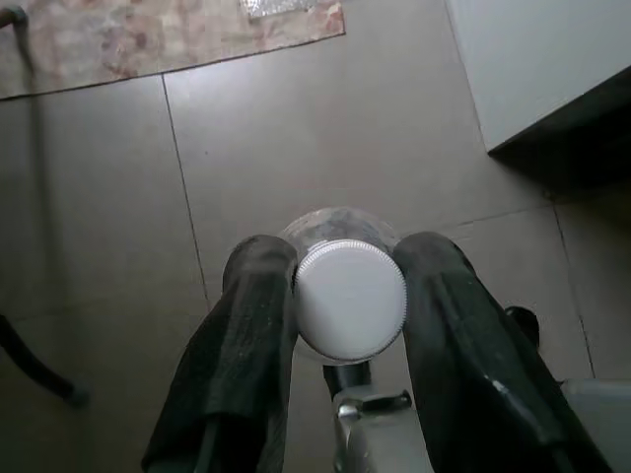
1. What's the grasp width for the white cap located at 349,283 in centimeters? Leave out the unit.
2.4
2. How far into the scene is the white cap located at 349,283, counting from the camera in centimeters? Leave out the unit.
9.0
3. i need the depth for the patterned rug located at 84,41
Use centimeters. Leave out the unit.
67.1
